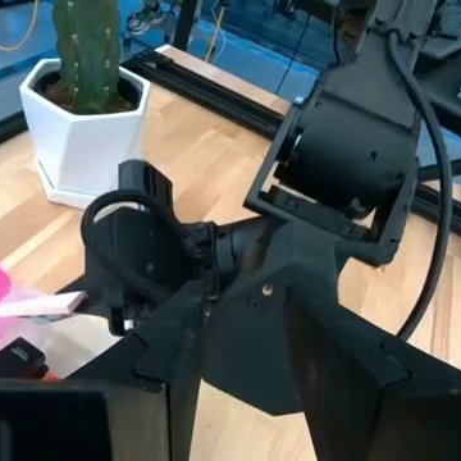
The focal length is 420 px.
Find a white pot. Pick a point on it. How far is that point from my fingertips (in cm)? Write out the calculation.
Where the fingertips would meet: pixel (243, 307), depth ≈ 11.0 cm
White pot: pixel (82, 142), depth ≈ 44.1 cm
Ahead = object depth − fingertip depth = 44.1 − 11.0 = 33.1 cm
Right of the fingertips ≈ -14.1 cm
Down from the fingertips ≈ -11.7 cm
Distance = √(ahead² + right² + down²) = √(33.1² + (-14.1)² + (-11.7)²) = 37.8 cm
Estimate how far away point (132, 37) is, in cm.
270.2
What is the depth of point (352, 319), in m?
0.08
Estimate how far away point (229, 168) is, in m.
0.66
